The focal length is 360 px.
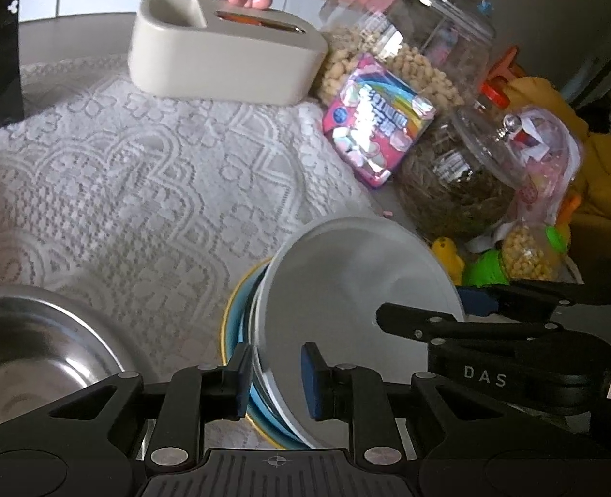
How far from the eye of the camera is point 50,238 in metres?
0.248

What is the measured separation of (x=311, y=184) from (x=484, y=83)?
14.70 inches

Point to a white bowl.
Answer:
[352, 293]

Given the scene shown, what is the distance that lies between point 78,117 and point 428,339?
0.396 m

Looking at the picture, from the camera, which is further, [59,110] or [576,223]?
[576,223]

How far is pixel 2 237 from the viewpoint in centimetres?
22.6

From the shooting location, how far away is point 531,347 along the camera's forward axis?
13.0 cm

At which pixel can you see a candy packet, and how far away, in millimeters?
[376,118], 437 millimeters

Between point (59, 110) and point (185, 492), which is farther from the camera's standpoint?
point (59, 110)

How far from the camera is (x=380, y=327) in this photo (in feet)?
0.620

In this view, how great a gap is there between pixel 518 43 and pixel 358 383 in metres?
3.666

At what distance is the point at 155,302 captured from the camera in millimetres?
266

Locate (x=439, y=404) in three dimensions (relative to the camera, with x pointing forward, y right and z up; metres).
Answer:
(0.076, 0.032, -0.036)

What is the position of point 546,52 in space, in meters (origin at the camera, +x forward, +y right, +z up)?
(2.661, 2.497, 2.006)

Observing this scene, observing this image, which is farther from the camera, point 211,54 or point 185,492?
point 211,54

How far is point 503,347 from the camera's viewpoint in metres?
0.137

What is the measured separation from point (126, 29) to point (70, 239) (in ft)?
4.393

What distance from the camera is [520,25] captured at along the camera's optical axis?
2.310 metres

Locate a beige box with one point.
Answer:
(221, 60)

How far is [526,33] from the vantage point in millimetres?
2385

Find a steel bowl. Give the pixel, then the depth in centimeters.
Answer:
[4,375], 17.1 centimeters
